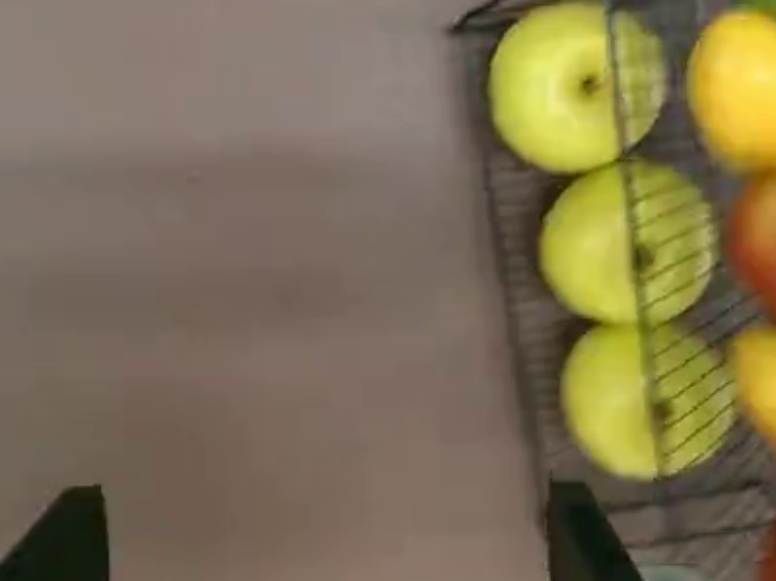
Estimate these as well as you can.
Tell me how far into the scene the green apple located at <592, 259> sits, measured from the camera. Give it in centimeters. -> 48.8 centimeters from the camera.
I'm trying to aim at the fruit located at <553, 84> — tell me the sideways and up/down shift. Give it in centimeters. -> Translate 11.7 centimeters to the right and 10.5 centimeters up.
do i go right to grab the green apple located at <592, 259>? Yes or no? -> Yes.
Measured only along the gripper's pointing direction, how far away from the fingertips is the fruit located at <553, 84> in centimeters? -> Around 32.5 centimeters forward.
